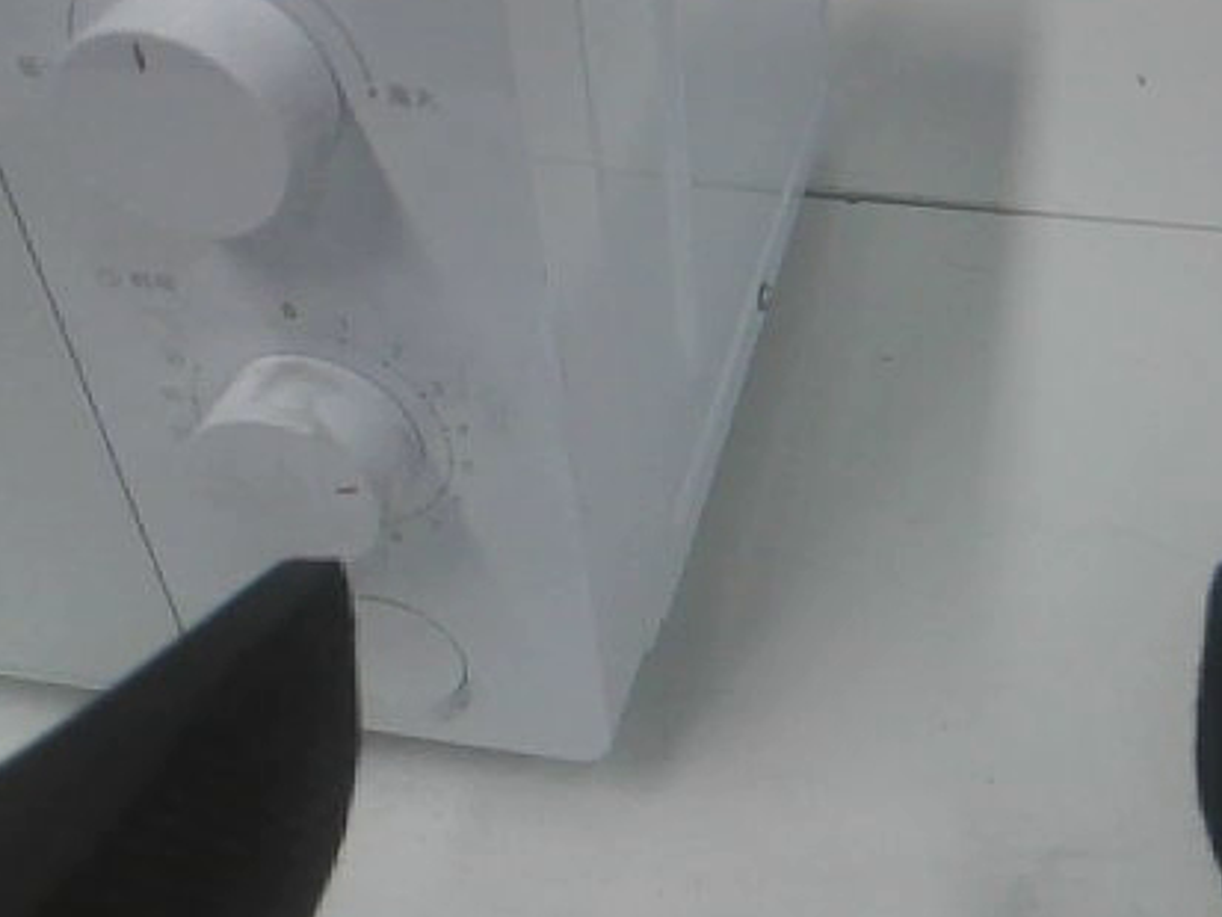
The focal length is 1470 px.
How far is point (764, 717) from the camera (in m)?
0.353
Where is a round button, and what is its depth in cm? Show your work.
Position in the image: (193, 96)
Endpoints: (109, 200), (280, 8)
Apparent span = sqrt((280 - 109)^2 + (200 - 8)^2) = 257 px
True span ≈ 4.0 cm
Distance from the camera = focal length * true span / apparent span = 1470 * 4.0 / 257 = 22.9 cm
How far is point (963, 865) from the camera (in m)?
0.322
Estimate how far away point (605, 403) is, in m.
0.289
